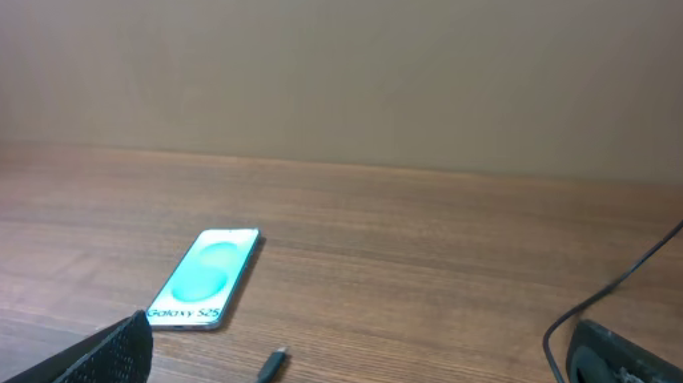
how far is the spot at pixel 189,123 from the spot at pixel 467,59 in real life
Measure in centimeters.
About 44.2 cm apart.
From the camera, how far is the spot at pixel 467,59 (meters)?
I'd estimate 0.541 m.
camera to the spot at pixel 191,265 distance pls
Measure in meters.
I'd estimate 0.433 m.
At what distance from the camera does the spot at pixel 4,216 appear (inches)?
It's roughly 22.1 in from the lens.
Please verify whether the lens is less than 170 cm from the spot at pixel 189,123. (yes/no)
yes
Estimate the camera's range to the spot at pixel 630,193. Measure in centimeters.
Its depth is about 52.7 cm.
